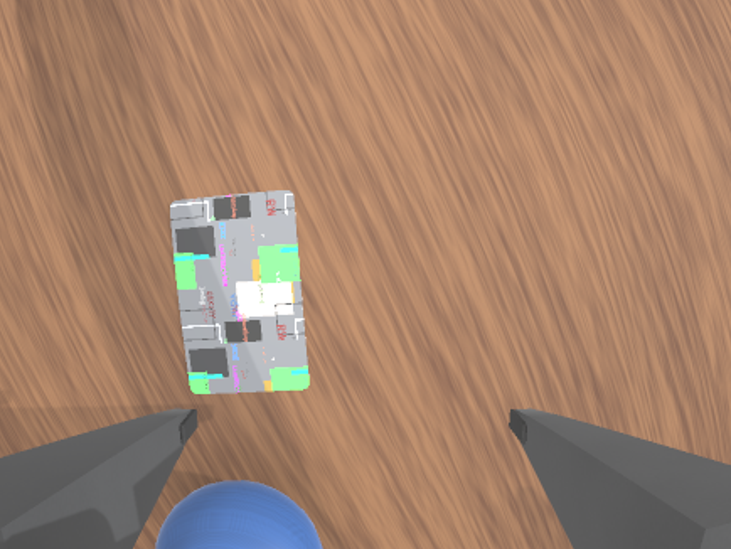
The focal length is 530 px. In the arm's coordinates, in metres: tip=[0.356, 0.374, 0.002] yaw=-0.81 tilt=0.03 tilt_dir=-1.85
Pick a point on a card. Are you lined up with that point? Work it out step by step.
Card: pixel (240, 292)
Going straight down, the gripper lands at: (351, 364)
Offset right in the picture ≈ -0.047 m
Offset up in the picture ≈ 0.032 m
Picture right, in the arm's axes = (cos(yaw), sin(yaw)) = (cos(-0.81), sin(-0.81)) = (0.689, -0.724)
Picture up, in the arm's axes = (-sin(yaw), cos(yaw)) = (0.724, 0.689)
Move = offset right * picture right + offset up * picture up = -0.047 * (0.689, -0.724) + 0.032 * (0.724, 0.689) = (-0.009, 0.056) m
Target = tip + move = (0.356, 0.374) + (-0.009, 0.056) = (0.347, 0.430) m
Distance to move = sqrt((-0.009)^2 + 0.056^2) = 0.057 m
Lined up (within 0.02 m)? 0.057 >= 0.02, so no
